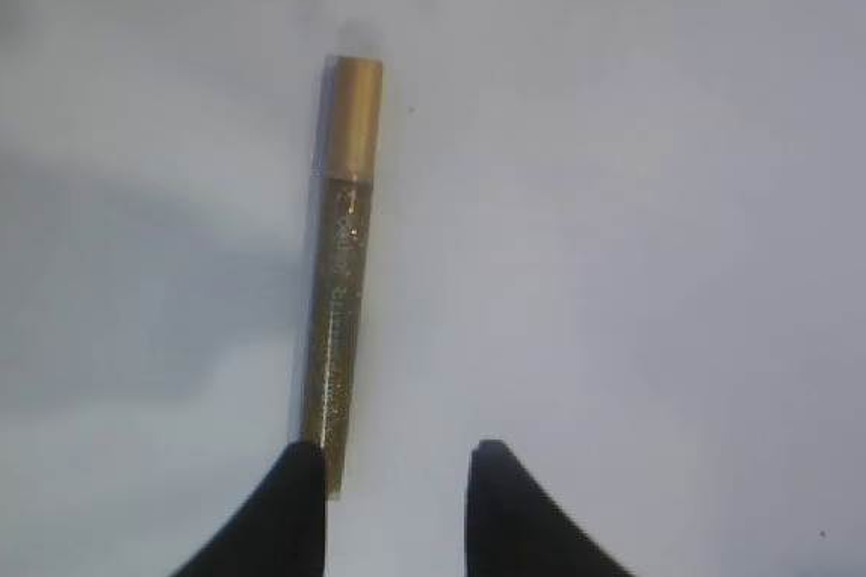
Query: Along the hand's own axes, what displacement gets it to the gold glue pen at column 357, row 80? Answer in inches. Just the number. Positive means right and down and forward.
Result: [-0.4, -2.3, 4.2]
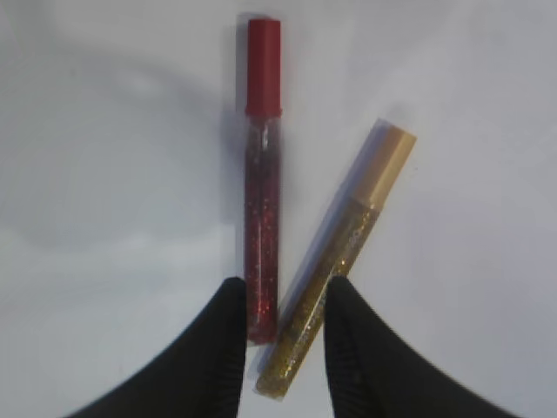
Query: Along the hand's own axes, what displacement gets it to the gold glue pen at column 387, row 147? Answer in inches. Just the number. Use signs: + is right and down and forward.
Result: [1.5, -1.3, 2.5]
